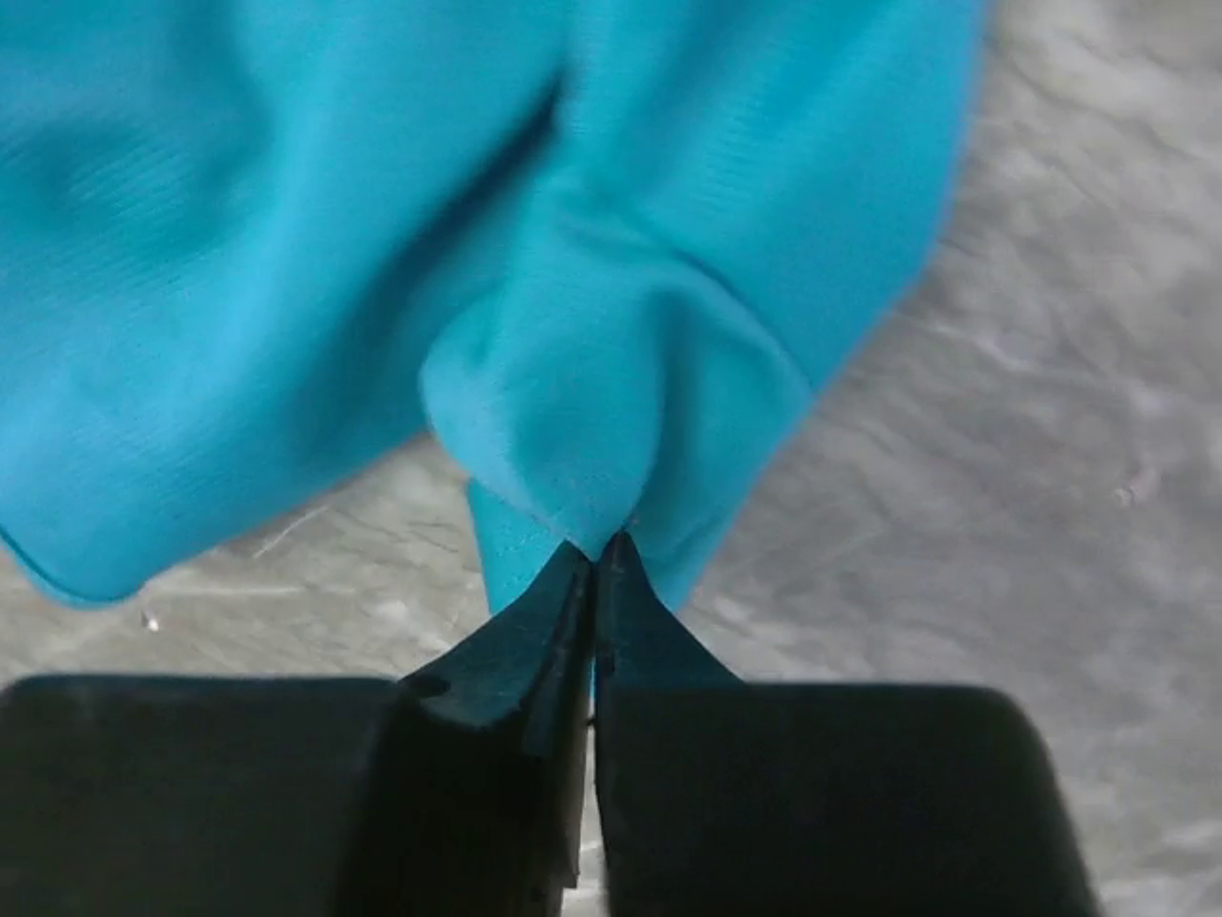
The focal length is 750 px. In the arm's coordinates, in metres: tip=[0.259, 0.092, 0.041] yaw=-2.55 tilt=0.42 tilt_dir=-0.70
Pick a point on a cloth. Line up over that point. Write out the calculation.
Cloth: pixel (587, 239)
Spot straight below the gripper: (620, 474)
Error right in the image: about -0.001 m
Error up in the image: about 0.060 m
Image right, in the arm's axes = (cos(yaw), sin(yaw)) = (cos(-2.55), sin(-2.55)) = (-0.830, -0.558)
Image up, in the arm's axes = (-sin(yaw), cos(yaw)) = (0.558, -0.830)
Move = error right * image right + error up * image up = -0.001 * (-0.830, -0.558) + 0.060 * (0.558, -0.830) = (0.034, -0.049) m
Target = tip + move = (0.259, 0.092) + (0.034, -0.049) = (0.293, 0.043) m
Distance to move = sqrt(0.034^2 + (-0.049)^2) = 0.060 m
Lined up already (within 0.02 m)? 0.060 >= 0.02, so no
